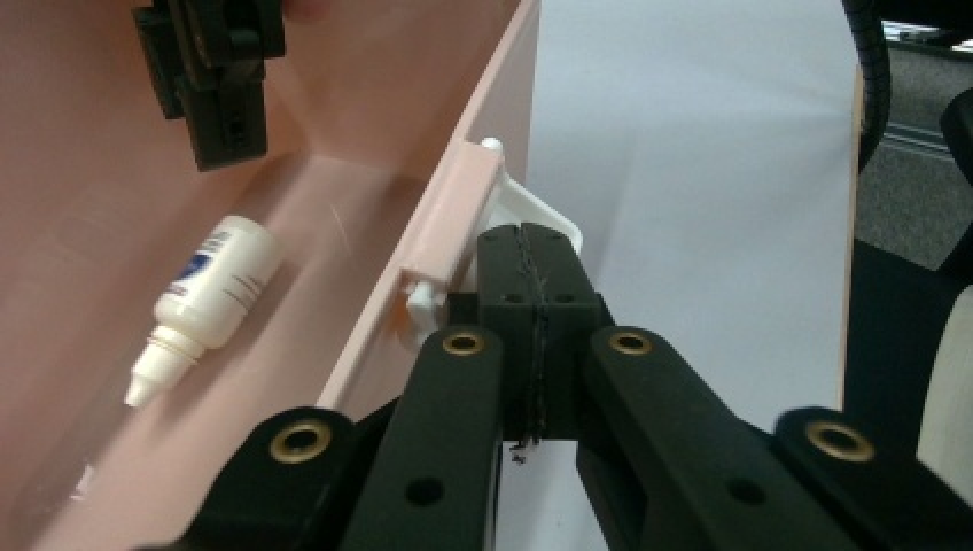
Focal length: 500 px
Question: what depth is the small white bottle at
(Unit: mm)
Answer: ~200 millimetres

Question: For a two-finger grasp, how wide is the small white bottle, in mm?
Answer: ~30 millimetres

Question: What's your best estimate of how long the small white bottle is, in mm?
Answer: ~86 millimetres

